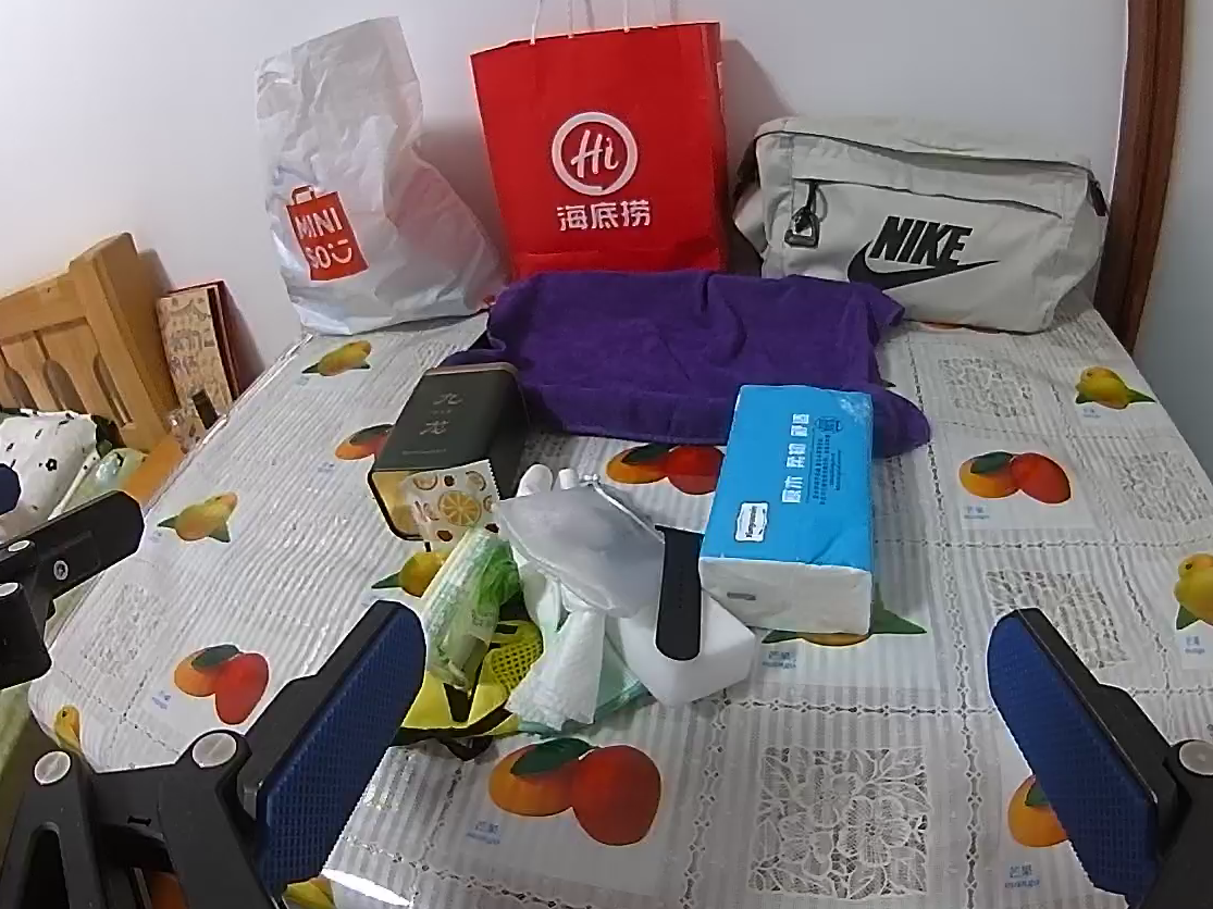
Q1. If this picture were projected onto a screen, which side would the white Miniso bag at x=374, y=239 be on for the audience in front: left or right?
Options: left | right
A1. left

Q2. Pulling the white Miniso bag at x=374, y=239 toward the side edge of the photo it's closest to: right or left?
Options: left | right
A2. left

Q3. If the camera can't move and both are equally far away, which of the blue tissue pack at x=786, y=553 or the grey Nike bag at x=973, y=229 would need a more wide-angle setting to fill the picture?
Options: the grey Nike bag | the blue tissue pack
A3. the grey Nike bag

